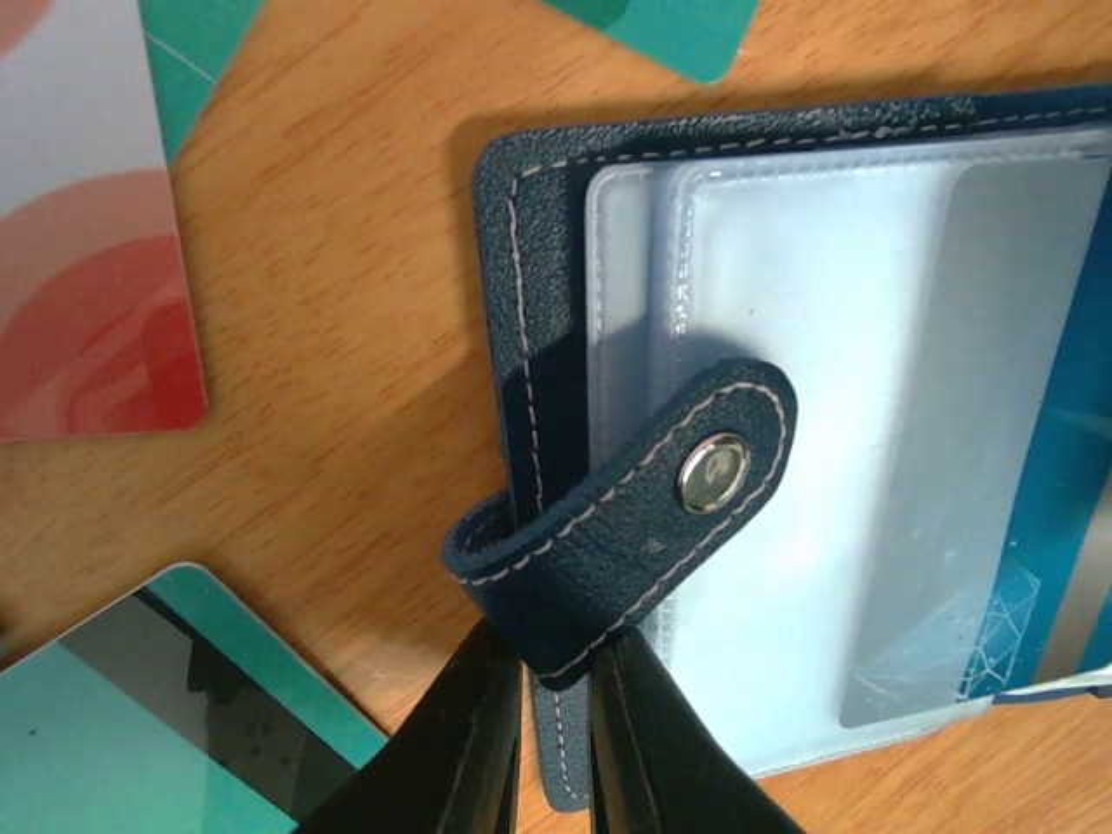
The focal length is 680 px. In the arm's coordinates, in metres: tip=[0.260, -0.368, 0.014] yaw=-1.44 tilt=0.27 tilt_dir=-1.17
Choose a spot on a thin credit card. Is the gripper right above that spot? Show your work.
Thin credit card: pixel (692, 35)
Spot straight below the gripper: (548, 636)
Gap right in the image ≈ 0.014 m
Gap up in the image ≈ 0.077 m
Image right, in the arm's axes = (cos(yaw), sin(yaw)) = (cos(-1.44), sin(-1.44)) = (0.130, -0.991)
Image up, in the arm's axes = (-sin(yaw), cos(yaw)) = (0.991, 0.130)
Move = gap right × image right + gap up × image up = 0.014 × (0.130, -0.991) + 0.077 × (0.991, 0.130) = (0.078, -0.004) m
Goal = tip + move = (0.260, -0.368) + (0.078, -0.004) = (0.338, -0.372) m
Length of the move = √(0.078² + (-0.004)²) = 0.078 m
Lined up (within 0.02 m)? 0.078 ≥ 0.02, so no
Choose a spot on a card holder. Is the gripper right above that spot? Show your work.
Card holder: pixel (534, 174)
Spot straight below the gripper: (548, 636)
Gap right in the image ≈ -0.004 m
Gap up in the image ≈ 0.064 m
Image right, in the arm's axes = (cos(yaw), sin(yaw)) = (cos(-1.44), sin(-1.44)) = (0.130, -0.991)
Image up, in the arm's axes = (-sin(yaw), cos(yaw)) = (0.991, 0.130)
Move = gap right × image right + gap up × image up = -0.004 × (0.130, -0.991) + 0.064 × (0.991, 0.130) = (0.063, 0.012) m
Goal = tip + move = (0.260, -0.368) + (0.063, 0.012) = (0.323, -0.356) m
Length of the move = √(0.063² + 0.012²) = 0.064 m
Lined up (within 0.02 m)? 0.064 ≥ 0.02, so no
